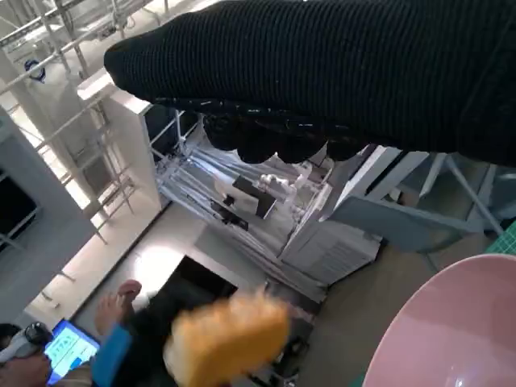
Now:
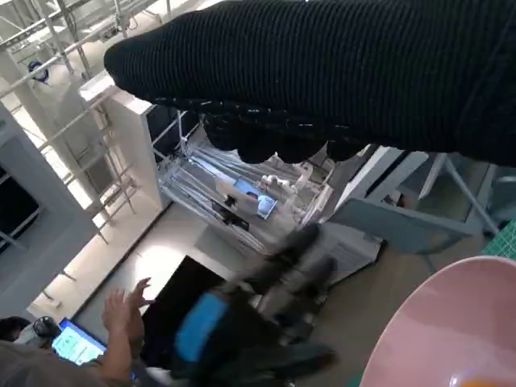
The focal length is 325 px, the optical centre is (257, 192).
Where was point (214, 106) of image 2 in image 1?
on the gripper
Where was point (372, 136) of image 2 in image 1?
on the gripper
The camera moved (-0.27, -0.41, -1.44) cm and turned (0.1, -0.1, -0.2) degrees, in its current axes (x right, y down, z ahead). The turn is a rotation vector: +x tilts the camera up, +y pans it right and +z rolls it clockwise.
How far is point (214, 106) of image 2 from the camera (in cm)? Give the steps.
In image 1: it moves with the camera, so can't triangulate
Depth ~ 9.6 cm
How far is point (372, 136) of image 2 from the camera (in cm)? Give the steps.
In image 1: it moves with the camera, so can't triangulate
Depth ~ 8.6 cm
